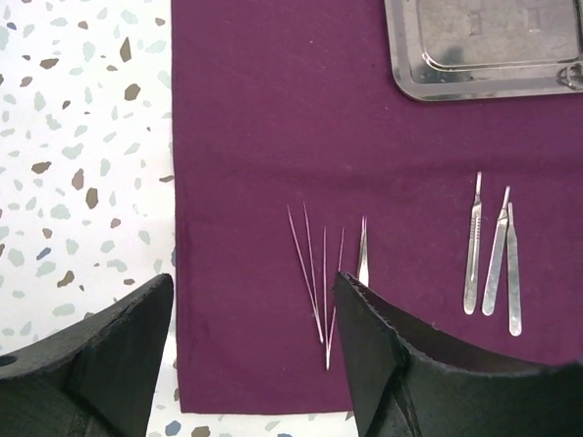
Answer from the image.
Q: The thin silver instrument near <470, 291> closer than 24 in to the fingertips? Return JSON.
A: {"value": true}
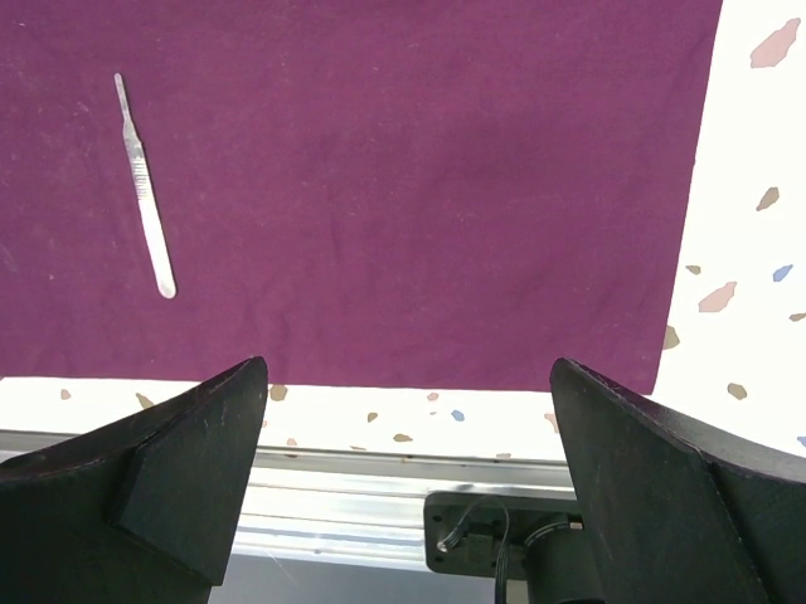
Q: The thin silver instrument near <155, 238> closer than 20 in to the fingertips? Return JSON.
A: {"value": true}
